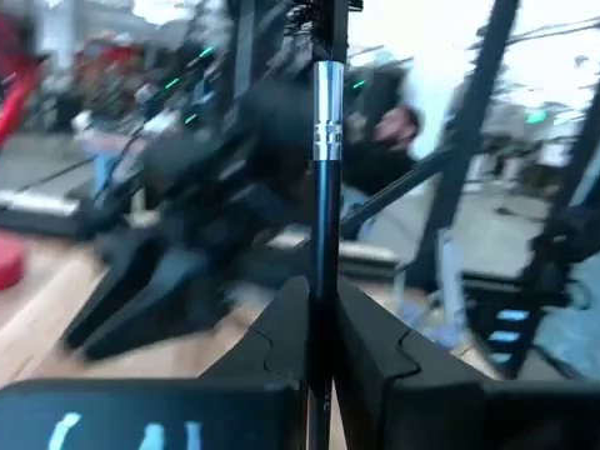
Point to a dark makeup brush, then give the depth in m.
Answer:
(326,163), 0.088 m

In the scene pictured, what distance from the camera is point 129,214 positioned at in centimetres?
28.8

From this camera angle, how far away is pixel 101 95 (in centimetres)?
403.2

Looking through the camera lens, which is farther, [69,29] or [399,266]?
[69,29]

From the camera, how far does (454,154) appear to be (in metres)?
0.61

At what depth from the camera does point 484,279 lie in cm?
74.1

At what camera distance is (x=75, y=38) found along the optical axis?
3863 millimetres

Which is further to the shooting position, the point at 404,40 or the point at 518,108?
the point at 518,108

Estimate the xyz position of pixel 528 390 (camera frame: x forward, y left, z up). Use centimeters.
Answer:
(3.6, -2.0, -1.4)

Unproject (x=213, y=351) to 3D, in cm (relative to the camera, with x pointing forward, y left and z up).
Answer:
(41.9, 9.1, -13.3)

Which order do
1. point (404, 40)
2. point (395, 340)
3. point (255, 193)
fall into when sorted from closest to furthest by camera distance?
point (395, 340) → point (255, 193) → point (404, 40)

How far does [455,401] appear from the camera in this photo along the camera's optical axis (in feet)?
0.14

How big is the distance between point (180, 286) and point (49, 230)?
487 mm

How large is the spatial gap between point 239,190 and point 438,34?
3795 millimetres

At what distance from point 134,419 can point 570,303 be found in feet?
2.82

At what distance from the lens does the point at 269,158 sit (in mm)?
274

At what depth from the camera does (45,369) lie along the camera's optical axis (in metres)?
0.34

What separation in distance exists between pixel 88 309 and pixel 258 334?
7.42 inches
